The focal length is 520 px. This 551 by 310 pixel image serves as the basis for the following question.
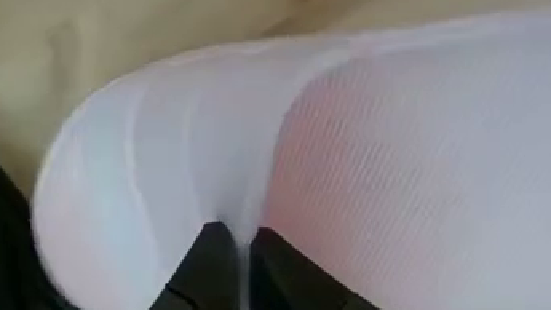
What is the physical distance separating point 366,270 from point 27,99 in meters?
0.153

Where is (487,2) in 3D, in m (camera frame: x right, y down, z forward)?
(0.076, -0.056, 0.202)

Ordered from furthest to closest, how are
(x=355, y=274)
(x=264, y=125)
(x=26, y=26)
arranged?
(x=26, y=26) > (x=355, y=274) > (x=264, y=125)

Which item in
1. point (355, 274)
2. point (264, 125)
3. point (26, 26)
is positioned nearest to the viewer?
point (264, 125)

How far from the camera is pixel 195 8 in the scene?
199 mm

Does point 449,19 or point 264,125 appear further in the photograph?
point 449,19

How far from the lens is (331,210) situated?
149 mm

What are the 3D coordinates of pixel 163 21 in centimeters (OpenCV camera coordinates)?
(-4.5, -5.3, 20.1)

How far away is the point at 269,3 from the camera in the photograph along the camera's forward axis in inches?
7.88

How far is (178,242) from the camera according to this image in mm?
130

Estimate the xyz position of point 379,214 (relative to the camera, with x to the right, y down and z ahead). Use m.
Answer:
(0.029, 0.017, 0.154)

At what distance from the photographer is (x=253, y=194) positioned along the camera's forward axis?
0.109 m

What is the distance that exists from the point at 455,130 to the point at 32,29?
16.2 cm

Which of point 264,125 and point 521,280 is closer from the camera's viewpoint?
point 264,125

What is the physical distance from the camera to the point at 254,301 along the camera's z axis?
91 mm

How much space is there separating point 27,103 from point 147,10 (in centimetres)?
6.6

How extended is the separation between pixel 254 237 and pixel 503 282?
104 mm

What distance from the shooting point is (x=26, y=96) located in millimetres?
208

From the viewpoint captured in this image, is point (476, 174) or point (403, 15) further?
point (403, 15)

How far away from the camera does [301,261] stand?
89 mm

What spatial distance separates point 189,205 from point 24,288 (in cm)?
10.7

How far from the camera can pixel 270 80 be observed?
0.450 feet
